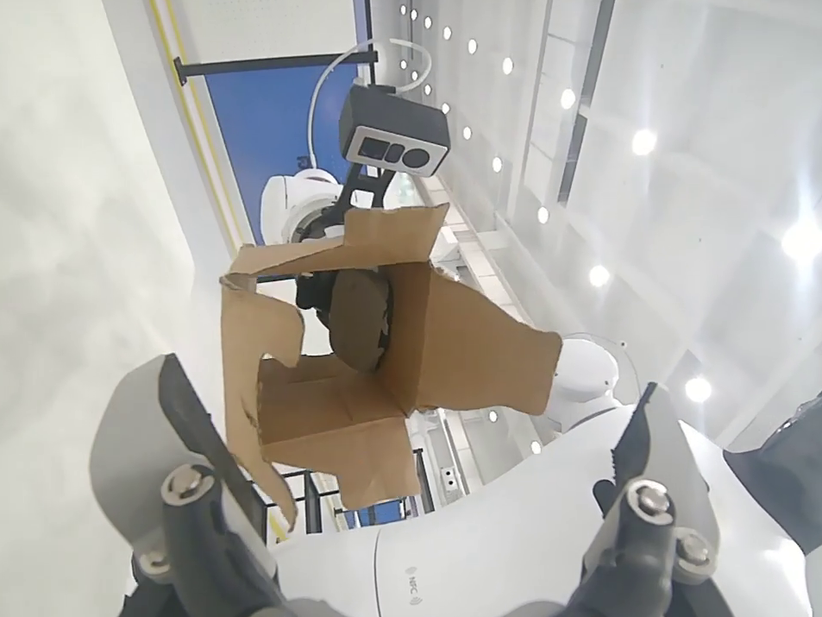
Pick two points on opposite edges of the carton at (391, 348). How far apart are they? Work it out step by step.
Real size: about 12.3 cm
Opposite edges: (225, 407), (502, 310)
Size in the image = sqrt((502 - 225)^2 + (407 - 310)^2) = 293 px
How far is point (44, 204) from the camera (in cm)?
28.7
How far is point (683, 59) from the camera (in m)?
3.773
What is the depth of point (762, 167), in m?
3.459
